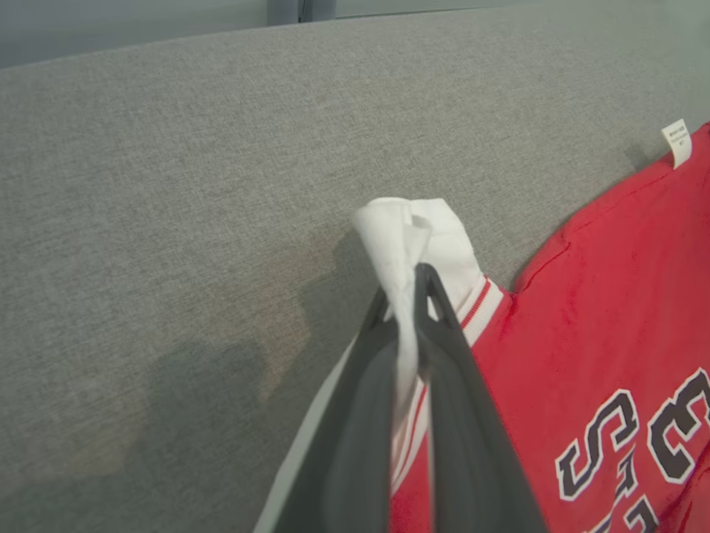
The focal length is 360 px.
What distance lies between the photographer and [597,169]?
0.239 metres

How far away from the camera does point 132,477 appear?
136 millimetres

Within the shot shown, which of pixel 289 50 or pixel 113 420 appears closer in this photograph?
pixel 113 420

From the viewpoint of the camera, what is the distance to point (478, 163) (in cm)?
21.2

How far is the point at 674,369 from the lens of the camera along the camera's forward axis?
0.208 m

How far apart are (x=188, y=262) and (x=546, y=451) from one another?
0.191 metres

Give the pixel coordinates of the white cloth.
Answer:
(407, 229)

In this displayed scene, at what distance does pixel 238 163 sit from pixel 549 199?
0.606ft

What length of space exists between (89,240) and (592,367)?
0.253 m

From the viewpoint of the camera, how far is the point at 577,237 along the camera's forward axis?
20.8 cm

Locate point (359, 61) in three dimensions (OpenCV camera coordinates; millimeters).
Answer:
(3, -130, 224)

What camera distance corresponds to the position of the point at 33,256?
0.150 m

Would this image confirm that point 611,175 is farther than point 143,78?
Yes

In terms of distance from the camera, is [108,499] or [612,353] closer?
[108,499]

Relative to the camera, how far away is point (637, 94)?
0.943 ft

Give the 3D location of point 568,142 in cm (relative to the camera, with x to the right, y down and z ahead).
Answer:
(15.4, -9.0, 23.9)

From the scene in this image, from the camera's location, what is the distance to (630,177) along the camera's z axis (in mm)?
234

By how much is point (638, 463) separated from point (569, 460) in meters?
0.054
